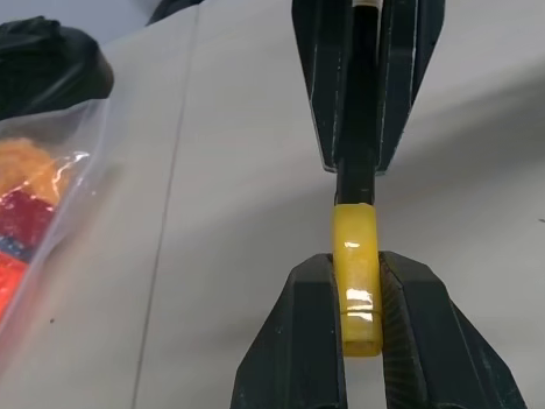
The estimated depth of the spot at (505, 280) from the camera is 193 mm.
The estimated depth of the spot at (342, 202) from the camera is 107 mm.
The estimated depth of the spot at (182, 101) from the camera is 435 mm.
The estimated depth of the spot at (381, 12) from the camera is 122 mm.
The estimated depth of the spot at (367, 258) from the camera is 93 mm.
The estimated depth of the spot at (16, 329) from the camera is 321 mm.
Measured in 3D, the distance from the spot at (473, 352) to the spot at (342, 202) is 50 mm.
